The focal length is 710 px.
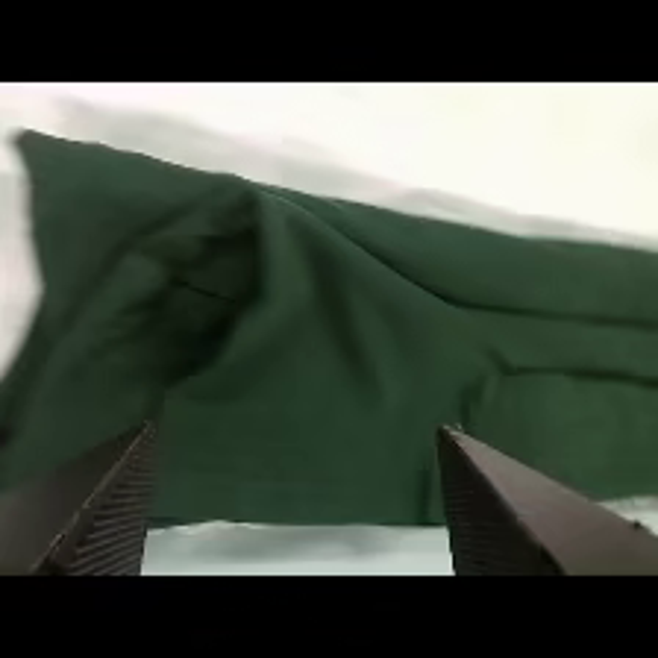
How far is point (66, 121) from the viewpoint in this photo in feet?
0.936

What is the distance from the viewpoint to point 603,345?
39.5cm

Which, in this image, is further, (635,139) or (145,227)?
(635,139)

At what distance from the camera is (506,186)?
385 millimetres

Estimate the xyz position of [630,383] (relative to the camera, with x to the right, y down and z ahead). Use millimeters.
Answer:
(186, 25, 407)

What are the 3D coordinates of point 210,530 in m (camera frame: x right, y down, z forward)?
(-0.046, 0.089, 0.332)

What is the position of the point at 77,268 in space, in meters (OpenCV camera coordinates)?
(-0.093, -0.029, 0.288)

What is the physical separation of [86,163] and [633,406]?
0.321 meters

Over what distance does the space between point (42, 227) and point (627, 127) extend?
1.096 feet

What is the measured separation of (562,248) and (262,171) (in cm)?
17.1

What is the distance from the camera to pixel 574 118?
40.0 cm

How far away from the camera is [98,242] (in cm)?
28.9

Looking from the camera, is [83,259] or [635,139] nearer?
[83,259]

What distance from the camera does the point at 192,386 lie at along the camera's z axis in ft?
0.989

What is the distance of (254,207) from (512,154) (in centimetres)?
16.3

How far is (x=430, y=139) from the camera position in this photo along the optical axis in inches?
14.22

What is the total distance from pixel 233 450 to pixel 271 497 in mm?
28

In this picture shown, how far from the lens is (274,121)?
1.074 ft

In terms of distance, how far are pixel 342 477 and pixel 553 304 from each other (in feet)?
0.497

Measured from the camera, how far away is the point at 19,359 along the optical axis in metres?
0.284
